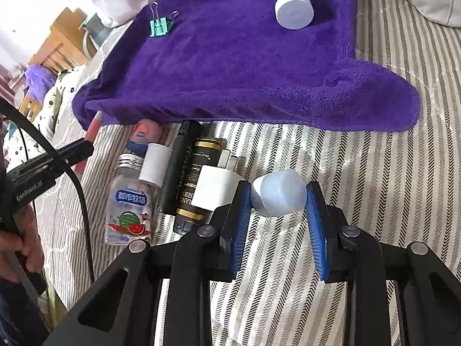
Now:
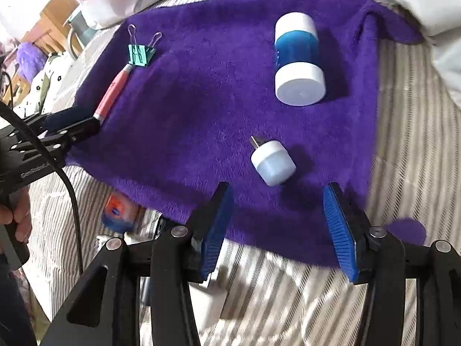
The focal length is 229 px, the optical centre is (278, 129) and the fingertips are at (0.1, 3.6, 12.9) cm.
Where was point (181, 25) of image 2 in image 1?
[195, 0]
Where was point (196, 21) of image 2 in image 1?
out of view
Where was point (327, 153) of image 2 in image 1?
[321, 51]
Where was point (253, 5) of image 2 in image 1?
out of view
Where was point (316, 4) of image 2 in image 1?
out of view
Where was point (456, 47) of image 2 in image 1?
out of view
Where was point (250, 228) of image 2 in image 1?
[264, 110]
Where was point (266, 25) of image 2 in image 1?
out of view
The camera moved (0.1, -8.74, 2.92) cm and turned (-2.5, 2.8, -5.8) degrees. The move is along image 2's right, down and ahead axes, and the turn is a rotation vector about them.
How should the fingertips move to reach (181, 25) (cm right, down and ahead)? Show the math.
Match in image 1: (195, 0)
Lens distortion: too large to triangulate
Depth by eye: about 24.5 cm
Right of the camera: about -12.0 cm
Down from the camera: about -12.8 cm
From the fingertips = (right, down, depth) - fingertips = (-12.0, -12.8, 24.5) - (0.1, 3.6, 12.9) = (-12.1, -16.4, 11.6) cm
Is that point where the fingertips would close? no
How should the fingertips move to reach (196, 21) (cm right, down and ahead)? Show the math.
Match in image 1: out of view, so can't triangulate
Depth by eye: about 23.7 cm
Right of the camera: about -9.7 cm
Down from the camera: about -12.8 cm
From the fingertips = (right, down, depth) - fingertips = (-9.7, -12.8, 23.7) - (0.1, 3.6, 12.9) = (-9.8, -16.4, 10.8) cm
Is that point where the fingertips would close? no
